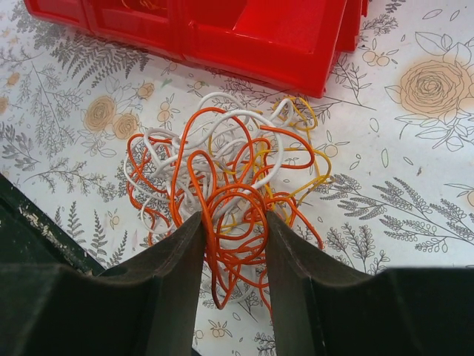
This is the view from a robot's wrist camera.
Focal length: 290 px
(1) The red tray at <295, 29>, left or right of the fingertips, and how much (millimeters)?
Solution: 48 mm right.
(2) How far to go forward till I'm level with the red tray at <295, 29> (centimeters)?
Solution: 16.8 cm.
